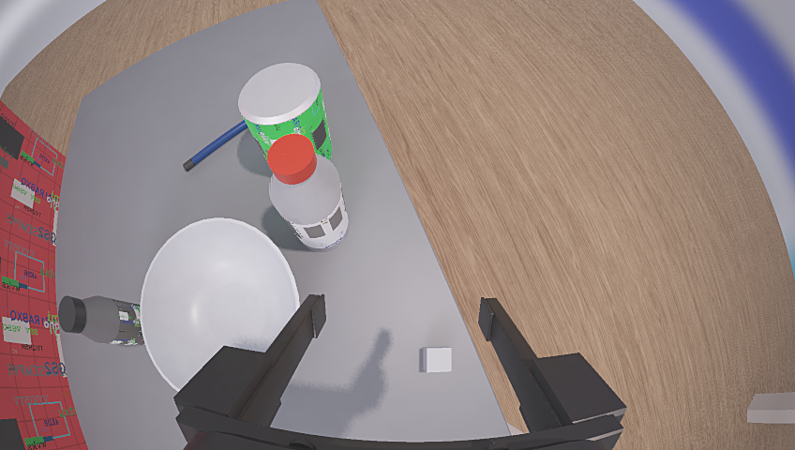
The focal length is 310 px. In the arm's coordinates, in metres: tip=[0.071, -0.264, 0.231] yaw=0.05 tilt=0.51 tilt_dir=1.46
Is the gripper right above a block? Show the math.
Block: at (436, 359)
Spot straight below the gripper: (387, 320)
Error right in the picture ≈ 0.043 m
Error up in the picture ≈ -0.035 m
Picture right, in the arm's axes = (cos(yaw), sin(yaw)) = (cos(0.05), sin(0.05)) = (0.999, 0.050)
Picture up, in the arm's axes = (-sin(yaw), cos(yaw)) = (-0.050, 0.999)
Move = error right * picture right + error up * picture up = 0.043 * (0.999, 0.050) + (-0.035) * (-0.050, 0.999) = (0.045, -0.033) m
Goal = tip + move = (0.071, -0.264) + (0.045, -0.033) = (0.116, -0.297) m
Length of the move = sqrt(0.045^2 + (-0.033)^2) = 0.056 m
Lined up (within 0.02 m)? 0.056 >= 0.02, so no
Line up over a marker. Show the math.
Marker: at (215, 145)
Spot straight below the gripper: (387, 320)
Error right in the picture ≈ -0.216 m
Error up in the picture ≈ 0.184 m
Picture right, in the arm's axes = (cos(yaw), sin(yaw)) = (cos(0.05), sin(0.05)) = (0.999, 0.050)
Picture up, in the arm's axes = (-sin(yaw), cos(yaw)) = (-0.050, 0.999)
Move = error right * picture right + error up * picture up = -0.216 * (0.999, 0.050) + 0.184 * (-0.050, 0.999) = (-0.225, 0.173) m
Goal = tip + move = (0.071, -0.264) + (-0.225, 0.173) = (-0.154, -0.091) m
Length of the move = sqrt((-0.225)^2 + 0.173^2) = 0.284 m
Lined up to begin with (within 0.02 m)? 0.284 >= 0.02, so no
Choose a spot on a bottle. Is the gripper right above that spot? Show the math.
Bottle: at (307, 193)
Spot straight below the gripper: (387, 320)
Error right in the picture ≈ -0.058 m
Error up in the picture ≈ 0.075 m
Picture right, in the arm's axes = (cos(yaw), sin(yaw)) = (cos(0.05), sin(0.05)) = (0.999, 0.050)
Picture up, in the arm's axes = (-sin(yaw), cos(yaw)) = (-0.050, 0.999)
Move = error right * picture right + error up * picture up = -0.058 * (0.999, 0.050) + 0.075 * (-0.050, 0.999) = (-0.062, 0.072) m
Goal = tip + move = (0.071, -0.264) + (-0.062, 0.072) = (0.009, -0.192) m
Length of the move = sqrt((-0.062)^2 + 0.072^2) = 0.095 m
Lined up (within 0.02 m)? 0.095 >= 0.02, so no
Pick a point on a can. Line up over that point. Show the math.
Can: at (285, 107)
Spot straight below the gripper: (387, 320)
Error right in the picture ≈ -0.091 m
Error up in the picture ≈ 0.153 m
Picture right, in the arm's axes = (cos(yaw), sin(yaw)) = (cos(0.05), sin(0.05)) = (0.999, 0.050)
Picture up, in the arm's axes = (-sin(yaw), cos(yaw)) = (-0.050, 0.999)
Move = error right * picture right + error up * picture up = -0.091 * (0.999, 0.050) + 0.153 * (-0.050, 0.999) = (-0.099, 0.148) m
Goal = tip + move = (0.071, -0.264) + (-0.099, 0.148) = (-0.028, -0.116) m
Length of the move = sqrt((-0.099)^2 + 0.148^2) = 0.178 m
Lined up to begin with (within 0.02 m)? 0.178 >= 0.02, so no
